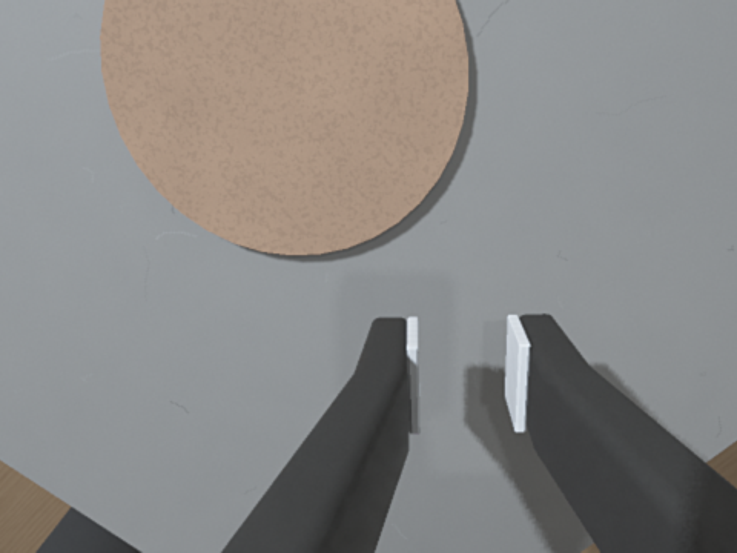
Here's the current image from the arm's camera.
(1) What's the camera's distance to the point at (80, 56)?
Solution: approx. 148 millimeters
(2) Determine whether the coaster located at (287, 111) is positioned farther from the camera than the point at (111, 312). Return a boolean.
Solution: false
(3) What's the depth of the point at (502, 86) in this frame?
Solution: approx. 144 millimeters
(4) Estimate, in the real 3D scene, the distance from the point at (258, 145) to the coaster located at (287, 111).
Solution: approx. 12 millimeters
